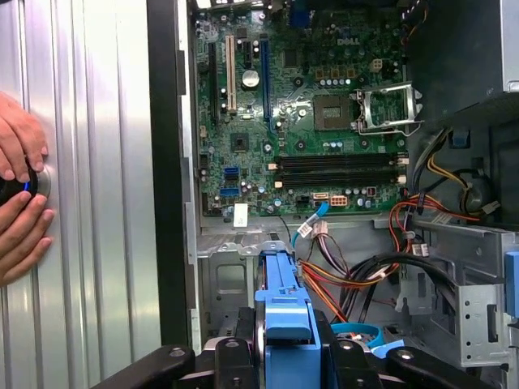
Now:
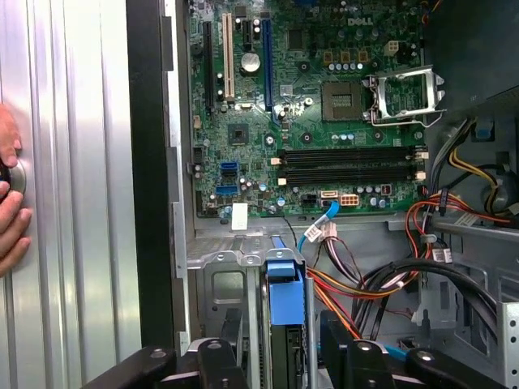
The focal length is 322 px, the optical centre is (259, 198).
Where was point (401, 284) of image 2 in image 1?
[383, 275]
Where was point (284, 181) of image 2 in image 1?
[280, 184]
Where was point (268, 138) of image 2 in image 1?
[266, 146]
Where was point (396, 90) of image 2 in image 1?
[380, 102]
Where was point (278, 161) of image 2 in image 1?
[275, 166]
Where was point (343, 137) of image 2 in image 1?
[333, 144]
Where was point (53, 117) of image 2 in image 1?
[75, 126]
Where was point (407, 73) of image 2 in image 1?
[390, 88]
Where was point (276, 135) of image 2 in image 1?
[273, 143]
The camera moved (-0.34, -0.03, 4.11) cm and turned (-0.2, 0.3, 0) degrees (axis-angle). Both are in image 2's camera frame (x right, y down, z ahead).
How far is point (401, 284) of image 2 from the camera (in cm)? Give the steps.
Match in image 1: (383, 275)
Lens distortion: small
With the camera's turn undone = (383, 275) rotated by (0.2, -0.3, 0) degrees = (381, 274)
Shift in x = 381 - 401 = -20 px
Pixels from centre = 381 - 259 = 122 px
Depth = (focal length * move right - pixels from centre * move ahead) / shift = (322 * (-0.34) - 122 * 4.11) / (-20) = (-109.48 - 501.42) / (-20) = -610.9 / (-20) = 30.5 cm
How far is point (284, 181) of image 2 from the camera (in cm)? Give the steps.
Match in image 1: (280, 184)
Lens distortion: small
With the camera's turn undone = (280, 184) rotated by (0.2, -0.3, 0) degrees = (278, 183)
Shift in x = 278 - 284 = -6 px, too small to triangulate
Depth by eye ≈ 31.7 cm
